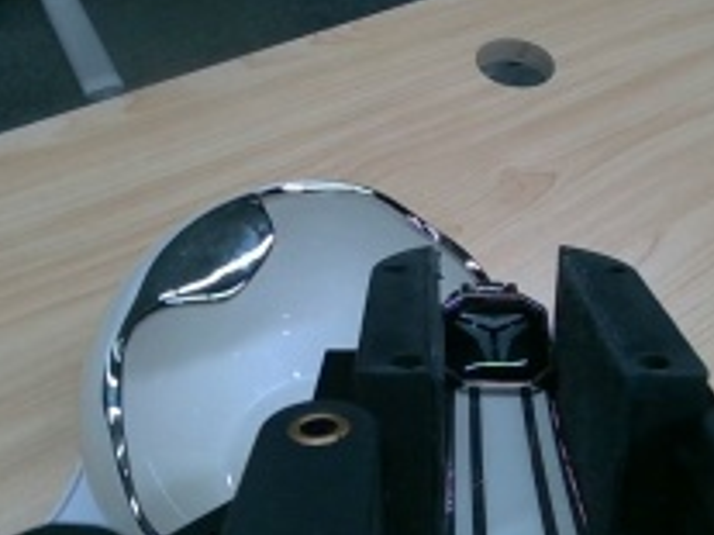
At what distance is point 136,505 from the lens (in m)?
0.195

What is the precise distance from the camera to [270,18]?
1.629 metres

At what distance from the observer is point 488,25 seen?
485 mm

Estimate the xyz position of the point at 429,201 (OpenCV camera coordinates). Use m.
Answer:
(0.038, -0.034, 0.386)

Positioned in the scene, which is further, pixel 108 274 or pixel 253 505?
pixel 108 274

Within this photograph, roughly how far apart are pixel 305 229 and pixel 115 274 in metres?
0.139

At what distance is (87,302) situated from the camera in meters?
0.347

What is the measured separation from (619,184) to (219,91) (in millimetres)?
232

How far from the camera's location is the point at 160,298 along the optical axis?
204 mm

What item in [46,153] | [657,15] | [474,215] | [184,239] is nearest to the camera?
[184,239]

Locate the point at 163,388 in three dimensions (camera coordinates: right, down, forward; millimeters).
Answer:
(-53, 34, 214)

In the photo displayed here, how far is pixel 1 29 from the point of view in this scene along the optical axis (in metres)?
1.593

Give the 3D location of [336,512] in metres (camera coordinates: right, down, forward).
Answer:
(-0.002, 0.020, 0.060)

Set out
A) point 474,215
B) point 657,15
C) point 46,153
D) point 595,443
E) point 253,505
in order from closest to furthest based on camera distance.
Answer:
point 253,505, point 595,443, point 474,215, point 46,153, point 657,15

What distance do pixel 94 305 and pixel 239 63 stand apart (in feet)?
0.597

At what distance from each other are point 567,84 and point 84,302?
29.8 cm

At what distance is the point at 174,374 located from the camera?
0.216 metres

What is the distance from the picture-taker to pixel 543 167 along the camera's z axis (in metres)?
0.404

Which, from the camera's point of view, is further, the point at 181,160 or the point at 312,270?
the point at 181,160

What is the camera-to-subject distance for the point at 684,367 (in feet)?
0.240

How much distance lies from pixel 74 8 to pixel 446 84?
1.343m

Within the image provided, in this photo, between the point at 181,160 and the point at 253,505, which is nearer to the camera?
the point at 253,505

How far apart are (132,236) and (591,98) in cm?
27.2
